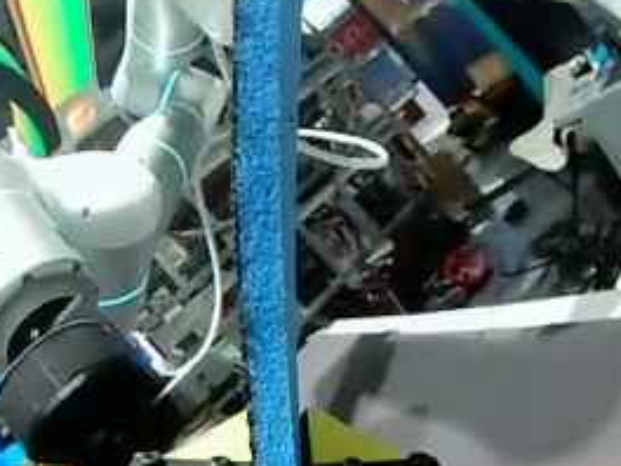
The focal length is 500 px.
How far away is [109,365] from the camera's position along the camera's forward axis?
18.7cm

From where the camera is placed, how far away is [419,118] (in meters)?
4.75

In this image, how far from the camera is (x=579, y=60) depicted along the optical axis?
107.3 centimetres

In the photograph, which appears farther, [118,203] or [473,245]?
[473,245]

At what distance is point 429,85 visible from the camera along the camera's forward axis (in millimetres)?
4740

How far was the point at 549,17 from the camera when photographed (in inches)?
39.58

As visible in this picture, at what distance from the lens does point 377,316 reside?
8.521ft

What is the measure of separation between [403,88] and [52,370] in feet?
16.37

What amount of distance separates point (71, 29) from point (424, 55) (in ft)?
13.12

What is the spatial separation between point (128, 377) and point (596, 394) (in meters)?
0.31

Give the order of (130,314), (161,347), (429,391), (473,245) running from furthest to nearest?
(473,245) → (161,347) → (429,391) → (130,314)

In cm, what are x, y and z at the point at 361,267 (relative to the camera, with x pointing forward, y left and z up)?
(257.8, -26.2, -17.7)

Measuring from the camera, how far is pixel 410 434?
446 mm

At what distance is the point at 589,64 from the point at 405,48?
394.7cm

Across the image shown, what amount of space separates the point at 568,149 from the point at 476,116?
263.9 cm

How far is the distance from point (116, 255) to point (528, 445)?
340 millimetres

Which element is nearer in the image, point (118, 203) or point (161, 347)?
point (118, 203)

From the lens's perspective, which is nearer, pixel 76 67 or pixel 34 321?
pixel 34 321

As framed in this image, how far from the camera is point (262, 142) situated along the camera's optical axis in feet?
0.20

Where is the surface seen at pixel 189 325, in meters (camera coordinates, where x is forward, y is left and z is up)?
(2.217, 0.556, -0.427)

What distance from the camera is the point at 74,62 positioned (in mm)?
5454

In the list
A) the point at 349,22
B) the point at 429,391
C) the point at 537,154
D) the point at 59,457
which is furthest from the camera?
the point at 349,22

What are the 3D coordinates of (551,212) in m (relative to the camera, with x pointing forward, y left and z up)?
(2.309, -1.216, 0.099)
